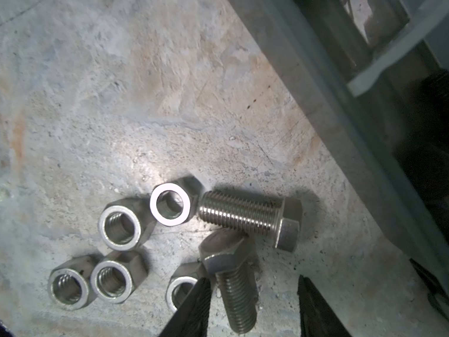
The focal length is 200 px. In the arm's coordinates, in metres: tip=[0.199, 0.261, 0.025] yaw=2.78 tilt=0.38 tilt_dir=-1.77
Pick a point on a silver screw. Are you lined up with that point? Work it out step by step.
Silver screw: pixel (224, 210)
Where the gripper would land: (249, 280)
Error right in the image ~ -0.013 m
Error up in the image ~ 0.034 m
Image right, in the arm's axes = (cos(yaw), sin(yaw)) = (cos(2.78), sin(2.78)) = (-0.935, 0.354)
Image up, in the arm's axes = (-sin(yaw), cos(yaw)) = (-0.354, -0.935)
Move = error right * image right + error up * image up = -0.013 * (-0.935, 0.354) + 0.034 * (-0.354, -0.935) = (0.000, -0.036) m
New position = tip + move = (0.199, 0.261) + (0.000, -0.036) = (0.199, 0.225) m
Distance to move = sqrt(0.000**2 + (-0.036)**2) = 0.036 m
Lined up (within 0.02 m)? 0.036 >= 0.02, so no
